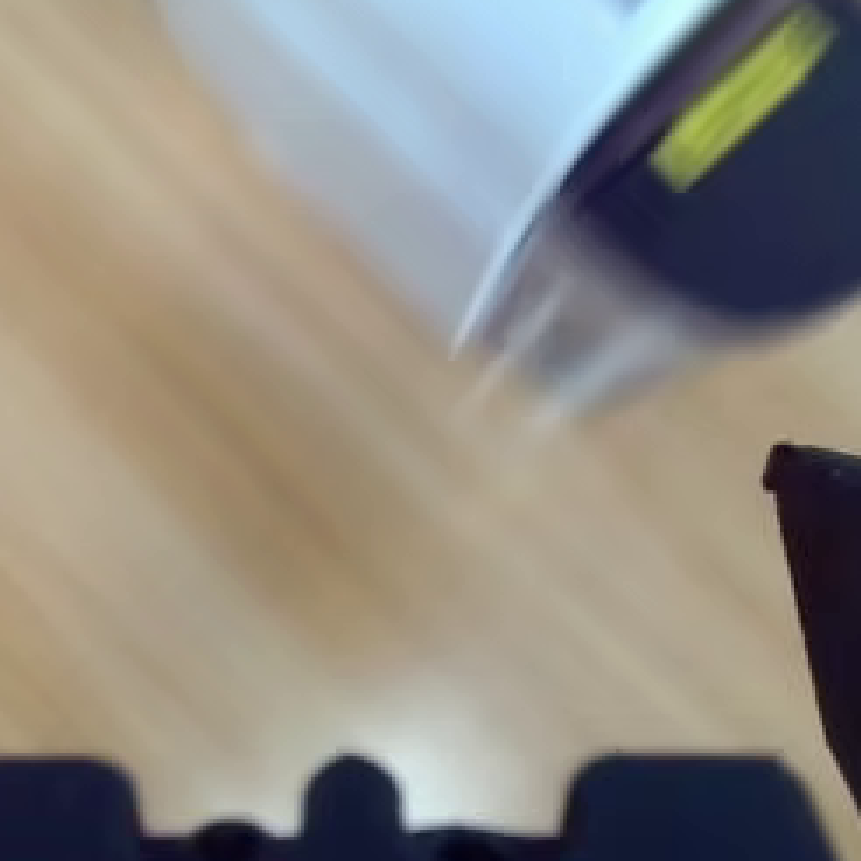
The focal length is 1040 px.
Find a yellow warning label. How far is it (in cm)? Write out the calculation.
Pixel: (761, 85)
Edges: (664, 177), (822, 19)
Size in the image = √((822 − 664)² + (177 − 19)²) = 223 px
Actual size ≈ 5.8 cm
Depth = focal length × actual size ÷ size in the image = 1040 × 5.8 ÷ 223 = 27.0 cm
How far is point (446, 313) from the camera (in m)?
0.389
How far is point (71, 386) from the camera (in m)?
0.420
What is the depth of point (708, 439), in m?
0.423
